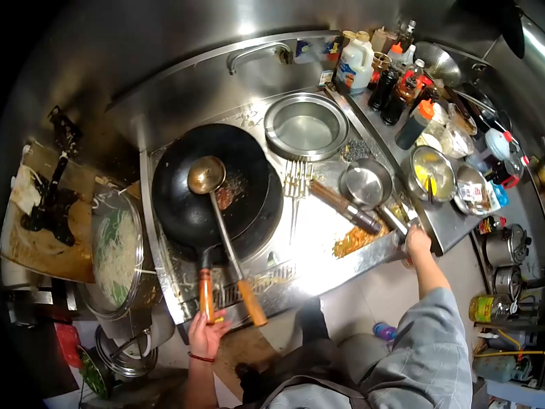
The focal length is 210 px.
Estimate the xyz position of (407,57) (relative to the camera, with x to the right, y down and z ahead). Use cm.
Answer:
(58.2, -70.6, 64.7)

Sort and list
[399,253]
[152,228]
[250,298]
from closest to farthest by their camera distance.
[250,298], [399,253], [152,228]

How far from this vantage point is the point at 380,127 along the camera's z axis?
69.1 centimetres

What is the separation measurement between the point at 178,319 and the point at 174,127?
2.521 ft

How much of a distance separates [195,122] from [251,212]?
0.54 metres

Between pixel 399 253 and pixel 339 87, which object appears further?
pixel 339 87

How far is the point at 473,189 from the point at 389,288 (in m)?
1.08

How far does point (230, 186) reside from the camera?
677mm

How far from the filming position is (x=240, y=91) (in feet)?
2.90

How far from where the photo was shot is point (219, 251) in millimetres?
572

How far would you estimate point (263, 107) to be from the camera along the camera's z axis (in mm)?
891

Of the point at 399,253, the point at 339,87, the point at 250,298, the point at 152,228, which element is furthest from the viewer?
the point at 339,87

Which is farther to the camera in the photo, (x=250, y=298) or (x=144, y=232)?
(x=144, y=232)

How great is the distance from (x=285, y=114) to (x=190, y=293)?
2.757 ft

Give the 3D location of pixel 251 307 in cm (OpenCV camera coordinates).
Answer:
(-5.1, 21.9, 41.3)

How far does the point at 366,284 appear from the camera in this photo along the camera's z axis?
1.32 meters

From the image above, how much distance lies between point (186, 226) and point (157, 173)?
201 mm

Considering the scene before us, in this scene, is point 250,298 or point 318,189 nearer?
point 250,298

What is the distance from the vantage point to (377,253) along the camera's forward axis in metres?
0.57

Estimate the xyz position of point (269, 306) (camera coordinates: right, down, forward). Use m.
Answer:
(-0.017, 0.284, 0.545)

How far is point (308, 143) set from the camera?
849mm

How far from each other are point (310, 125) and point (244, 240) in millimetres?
514

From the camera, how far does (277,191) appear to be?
63.9 centimetres
